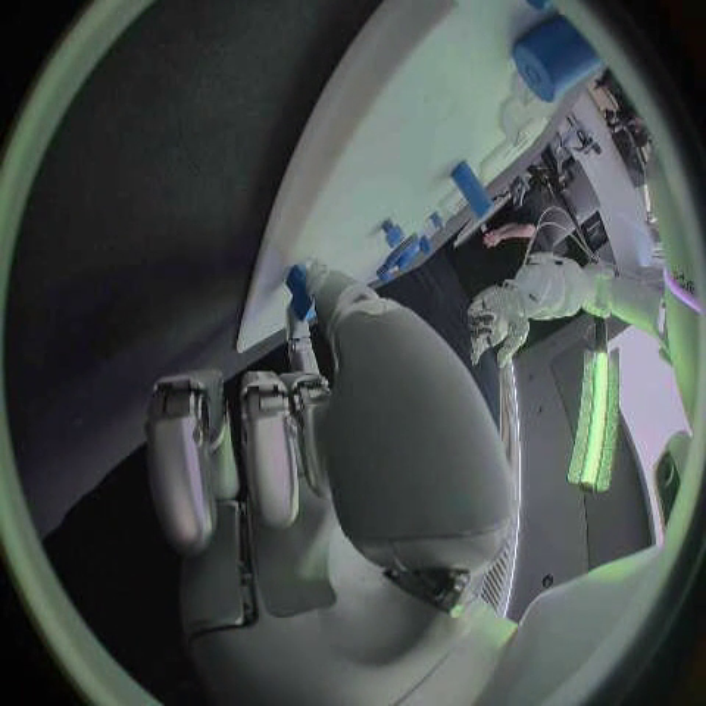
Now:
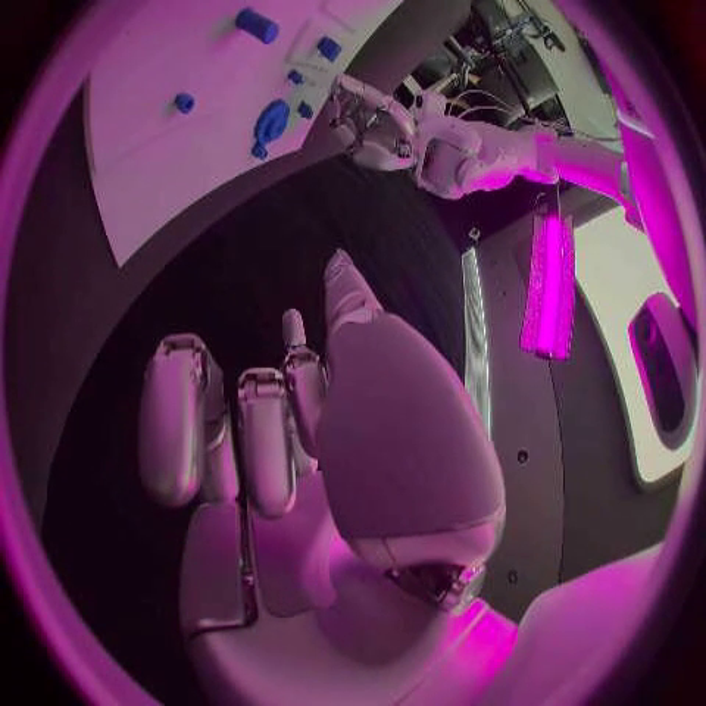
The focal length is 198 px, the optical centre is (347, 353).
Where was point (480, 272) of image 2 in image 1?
[517, 386]
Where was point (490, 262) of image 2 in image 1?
[528, 376]
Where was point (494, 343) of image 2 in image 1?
[528, 462]
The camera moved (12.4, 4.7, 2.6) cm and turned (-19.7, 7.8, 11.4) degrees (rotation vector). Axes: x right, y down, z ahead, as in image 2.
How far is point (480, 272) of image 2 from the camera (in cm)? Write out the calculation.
Same point in image 1: (517, 386)
Lens distortion: too large to triangulate
Estimated depth ≈ 200.3 cm
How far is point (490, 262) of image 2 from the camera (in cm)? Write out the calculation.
Same point in image 1: (528, 376)
Lens distortion: too large to triangulate
Estimated depth ≈ 193.6 cm
